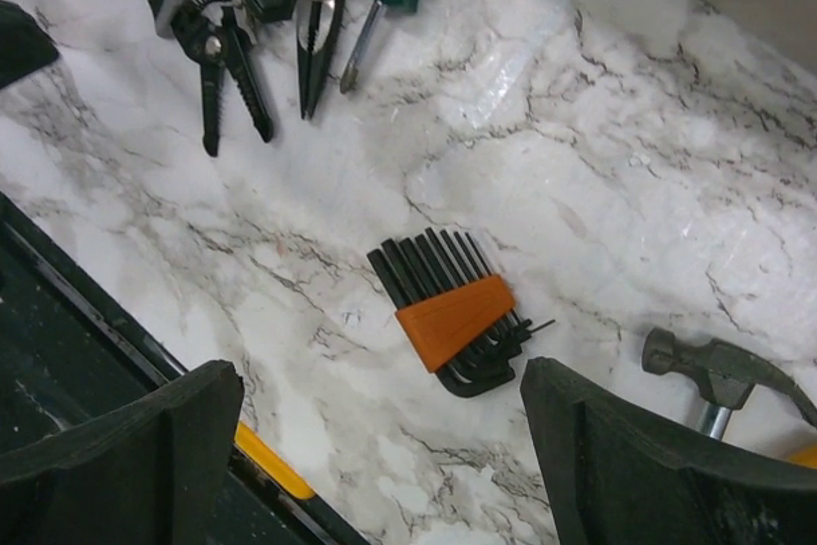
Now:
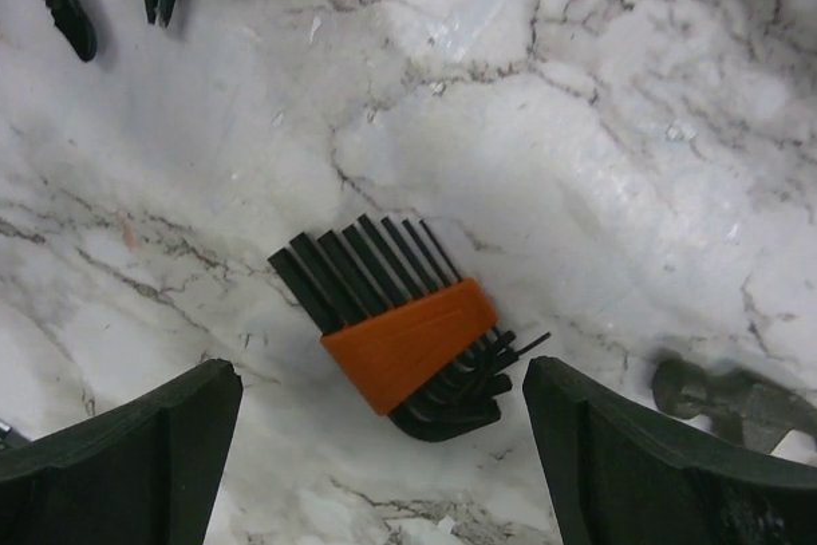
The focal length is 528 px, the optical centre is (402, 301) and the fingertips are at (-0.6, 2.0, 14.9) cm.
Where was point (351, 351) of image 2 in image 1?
[414, 323]
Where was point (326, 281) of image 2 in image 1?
[403, 272]
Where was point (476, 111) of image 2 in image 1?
[494, 157]
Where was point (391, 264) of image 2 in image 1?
[444, 261]
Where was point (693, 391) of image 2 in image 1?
[660, 347]
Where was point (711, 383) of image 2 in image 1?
[684, 347]
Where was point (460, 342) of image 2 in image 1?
[487, 319]
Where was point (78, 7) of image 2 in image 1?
[266, 114]
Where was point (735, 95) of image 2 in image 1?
[676, 132]
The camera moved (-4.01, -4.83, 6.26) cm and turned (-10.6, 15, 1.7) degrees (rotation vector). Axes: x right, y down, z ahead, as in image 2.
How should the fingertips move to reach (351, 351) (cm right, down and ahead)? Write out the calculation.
In image 1: (414, 323)
Lens distortion: small
Without the rotation = (414, 323) rotated by (10.6, -15, -1.7) degrees = (272, 225)
Disparity in y = 225 − 351 = -126 px
Pixels from centre = 225 − 301 = -76 px
Depth = (focal length × move down − pixels from centre × move ahead) / disparity = (528 × (-4.83) − (-76) × 6.26) / (-126) = (-2550.24 − (-475.76)) / (-126) = -2074.48 / (-126) = 16.5 cm
Right of the camera = (x − centre x) × depth / focal length = (351 − 402) × 16.5 / 528 = -1.6 cm
Down from the camera = (y − centre y) × depth / focal length = (351 − 301) × 16.5 / 528 = 1.6 cm
From the fingertips = (right, down, depth) − fingertips = (-1.6, 1.6, 16.5) − (-0.6, 2.0, 14.9) = (-1.0, -0.4, 1.6) cm
If I closed now, would that point be between the fingertips? maybe
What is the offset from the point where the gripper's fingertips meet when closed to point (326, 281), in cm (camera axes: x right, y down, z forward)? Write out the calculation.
In image 1: (403, 272)
Lens distortion: small
Without the rotation = (403, 272) rotated by (10.6, -15, -1.7) degrees = (257, 171)
Disparity in y = 171 − 281 = -110 px
Pixels from centre = 171 − 301 = -130 px
Depth = (focal length × move down − pixels from centre × move ahead) / disparity = (528 × (-4.83) − (-130) × 6.26) / (-110) = (-2550.24 − (-813.8)) / (-110) = -1736.44 / (-110) = 15.8 cm
Right of the camera = (x − centre x) × depth / focal length = (326 − 402) × 15.8 / 528 = -2.3 cm
Down from the camera = (y − centre y) × depth / focal length = (281 − 301) × 15.8 / 528 = -0.6 cm
From the fingertips = (right, down, depth) − fingertips = (-2.3, -0.6, 15.8) − (-0.6, 2.0, 14.9) = (-1.7, -2.6, 0.9) cm
If I closed now, would that point be between the fingertips? no
